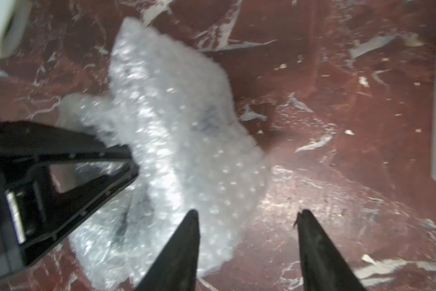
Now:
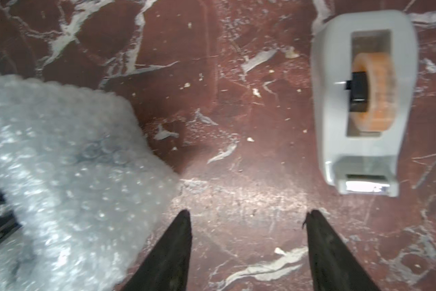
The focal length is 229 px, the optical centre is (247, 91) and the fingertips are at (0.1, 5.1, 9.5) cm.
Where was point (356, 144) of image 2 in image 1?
out of view
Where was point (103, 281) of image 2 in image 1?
[215, 258]
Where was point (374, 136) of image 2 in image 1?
out of view
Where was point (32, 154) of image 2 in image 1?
[171, 112]
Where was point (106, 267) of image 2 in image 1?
[219, 244]
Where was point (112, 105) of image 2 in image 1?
[221, 76]
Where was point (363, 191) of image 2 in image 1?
out of view
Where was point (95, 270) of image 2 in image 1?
[211, 244]
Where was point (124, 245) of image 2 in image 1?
[236, 224]
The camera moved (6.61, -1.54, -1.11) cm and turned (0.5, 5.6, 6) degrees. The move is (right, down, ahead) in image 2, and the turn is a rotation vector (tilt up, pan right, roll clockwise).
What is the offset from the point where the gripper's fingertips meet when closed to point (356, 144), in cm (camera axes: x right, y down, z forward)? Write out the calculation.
In image 1: out of view, so can't triangulate
Estimated depth ~ 16.2 cm
Right of the camera ~ 7.7 cm
Down from the camera ~ 3.5 cm
Offset = (right, down, depth) - fingertips = (7.7, 3.5, 16.2) - (0.1, 5.1, 9.5) = (7.6, -1.6, 6.7) cm
Between the fingers? no
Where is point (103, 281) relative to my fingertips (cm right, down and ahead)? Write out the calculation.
In image 1: (215, 258)
Lens distortion: small
With the camera's turn undone = (215, 258) rotated by (-0.5, -5.6, -6) degrees = (210, 267)
Disparity in x = 210 - 103 = 107 px
Pixels from centre = 210 - 247 = -37 px
Depth = (focal length * move right - pixels from centre * move ahead) / disparity = (229 * 6.61 - (-37) * (-1.11)) / 107 = (1513.69 - 41.07) / 107 = 1472.62 / 107 = 13.8 cm
Right of the camera ~ -8.7 cm
Down from the camera ~ 10.7 cm
Offset = (right, down, depth) - fingertips = (-8.7, 10.7, 13.8) - (0.1, 5.1, 9.5) = (-8.8, 5.6, 4.3) cm
Between the fingers? no
